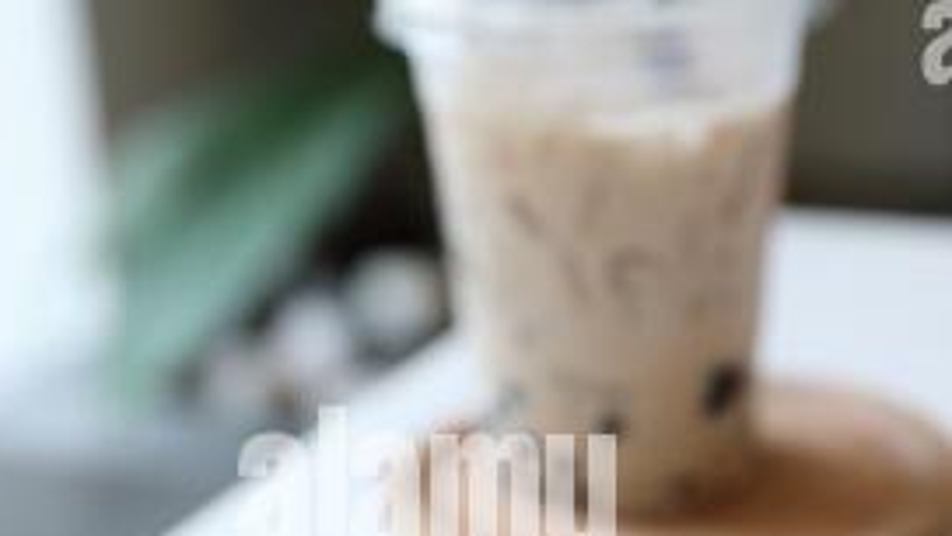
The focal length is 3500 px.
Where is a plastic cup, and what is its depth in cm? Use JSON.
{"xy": [610, 134], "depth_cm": 72.7}
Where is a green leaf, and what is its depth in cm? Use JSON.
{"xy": [239, 201], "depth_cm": 125.0}
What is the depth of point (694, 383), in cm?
75.7
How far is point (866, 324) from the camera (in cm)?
86.0
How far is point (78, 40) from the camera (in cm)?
138.5
